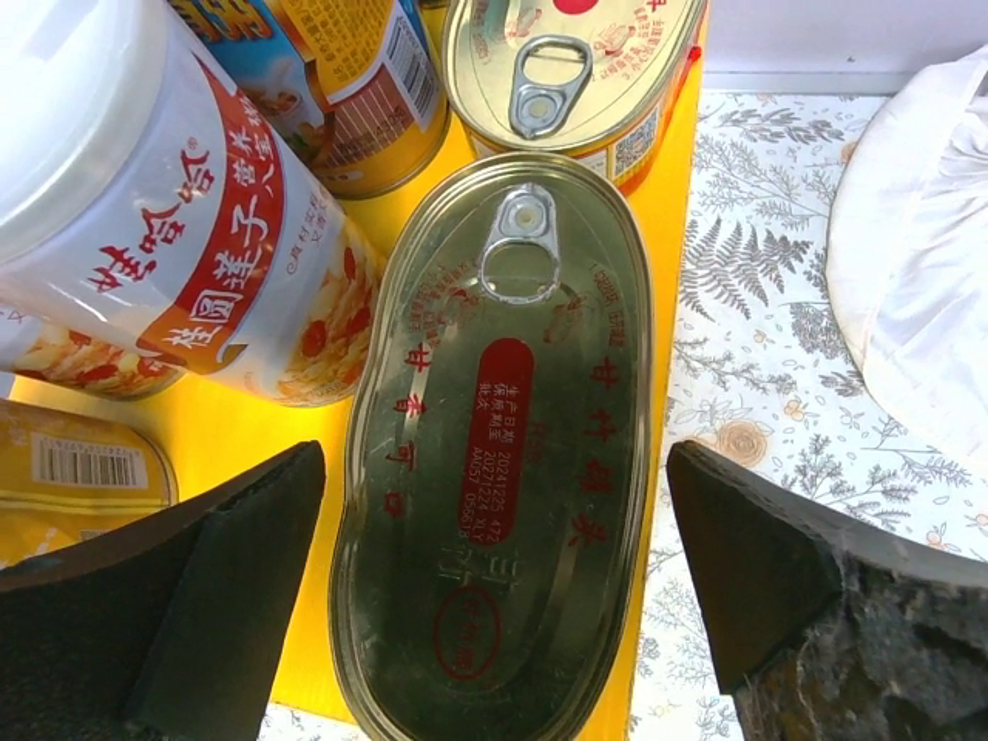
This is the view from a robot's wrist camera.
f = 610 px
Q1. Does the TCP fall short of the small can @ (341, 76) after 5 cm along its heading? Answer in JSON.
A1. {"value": true}

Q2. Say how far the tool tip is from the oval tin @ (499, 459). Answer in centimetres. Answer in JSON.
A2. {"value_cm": 0.7}

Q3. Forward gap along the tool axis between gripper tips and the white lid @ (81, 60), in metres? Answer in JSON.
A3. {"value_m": 0.012}

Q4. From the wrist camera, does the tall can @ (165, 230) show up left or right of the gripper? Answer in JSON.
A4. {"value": "left"}

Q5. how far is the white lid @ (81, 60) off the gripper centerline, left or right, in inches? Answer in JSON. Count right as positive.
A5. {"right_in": -2.4}

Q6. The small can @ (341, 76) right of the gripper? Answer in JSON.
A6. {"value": false}

